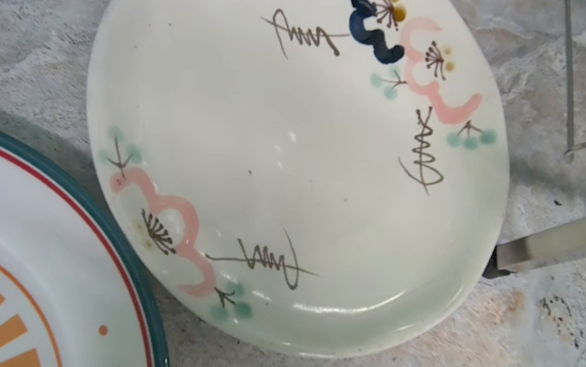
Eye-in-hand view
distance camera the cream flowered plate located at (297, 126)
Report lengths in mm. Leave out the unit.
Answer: 196
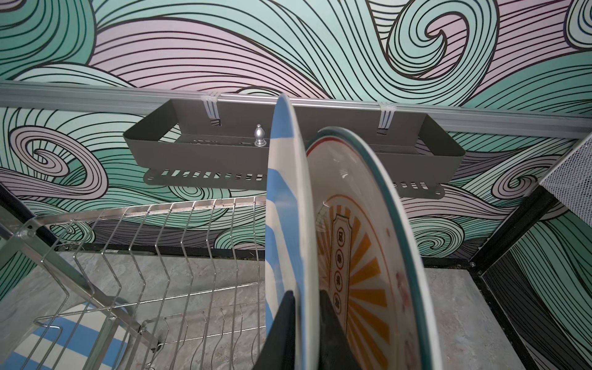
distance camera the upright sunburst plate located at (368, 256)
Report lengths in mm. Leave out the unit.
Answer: 114
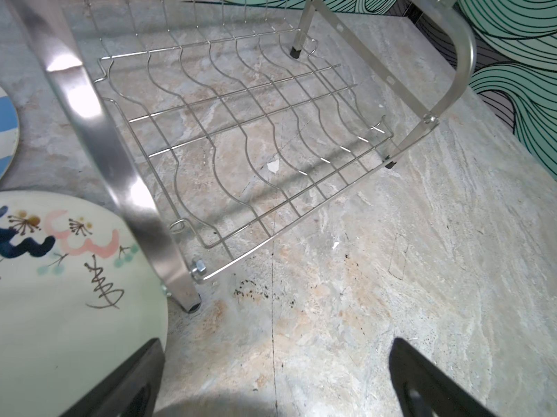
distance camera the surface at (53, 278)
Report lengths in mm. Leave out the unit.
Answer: 168
